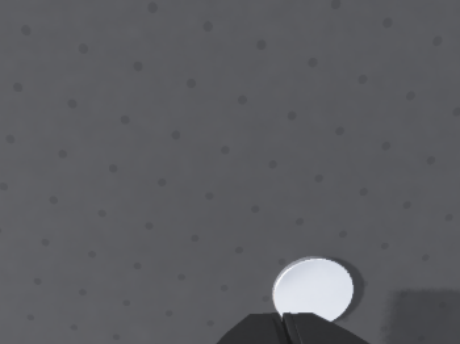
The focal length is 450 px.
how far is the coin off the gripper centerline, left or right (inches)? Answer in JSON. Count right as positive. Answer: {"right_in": 0.5}
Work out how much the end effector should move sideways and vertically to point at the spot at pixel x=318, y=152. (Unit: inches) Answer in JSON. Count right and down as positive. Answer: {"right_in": 0.4, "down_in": -1.5}
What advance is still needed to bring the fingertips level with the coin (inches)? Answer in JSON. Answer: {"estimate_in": 0.7}
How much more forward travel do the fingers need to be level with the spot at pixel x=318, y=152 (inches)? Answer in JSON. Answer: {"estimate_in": 0.8}
